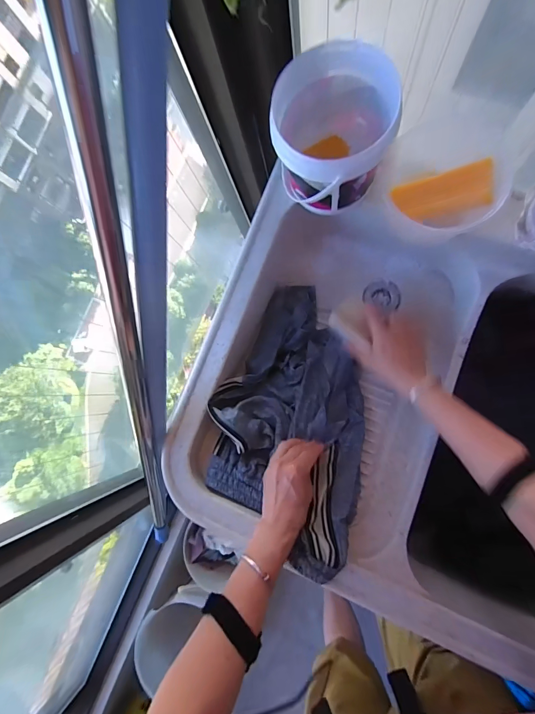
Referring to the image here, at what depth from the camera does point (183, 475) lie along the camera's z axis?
0.506m

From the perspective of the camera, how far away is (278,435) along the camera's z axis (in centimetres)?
52.1

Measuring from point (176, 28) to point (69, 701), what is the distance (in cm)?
144.5

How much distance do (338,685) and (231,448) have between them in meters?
0.539

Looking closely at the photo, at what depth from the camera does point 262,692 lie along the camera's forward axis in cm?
105.4

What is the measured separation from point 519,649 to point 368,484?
245 mm

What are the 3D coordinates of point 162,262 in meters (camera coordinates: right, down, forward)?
(-0.091, -0.082, 0.298)

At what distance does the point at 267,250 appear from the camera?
1.727ft

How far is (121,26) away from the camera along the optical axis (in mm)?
183

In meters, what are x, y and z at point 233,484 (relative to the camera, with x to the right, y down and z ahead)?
(-0.050, 0.187, 0.505)

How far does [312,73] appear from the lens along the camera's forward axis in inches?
15.72

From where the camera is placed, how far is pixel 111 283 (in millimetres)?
289

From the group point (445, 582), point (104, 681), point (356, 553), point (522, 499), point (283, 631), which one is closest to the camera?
point (522, 499)

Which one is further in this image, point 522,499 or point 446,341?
point 446,341

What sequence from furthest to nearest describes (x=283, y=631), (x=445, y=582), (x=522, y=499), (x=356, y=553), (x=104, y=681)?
(x=283, y=631) → (x=104, y=681) → (x=445, y=582) → (x=356, y=553) → (x=522, y=499)

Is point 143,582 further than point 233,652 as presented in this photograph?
Yes

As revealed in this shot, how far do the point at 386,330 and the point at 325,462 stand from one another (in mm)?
215

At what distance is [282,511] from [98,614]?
3.015 feet

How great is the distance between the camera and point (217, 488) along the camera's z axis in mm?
505

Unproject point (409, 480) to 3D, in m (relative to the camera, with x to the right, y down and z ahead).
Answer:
(0.209, 0.182, 0.507)

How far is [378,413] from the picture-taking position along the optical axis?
55.2 centimetres

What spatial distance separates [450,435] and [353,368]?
0.181 m

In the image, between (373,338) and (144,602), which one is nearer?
(373,338)
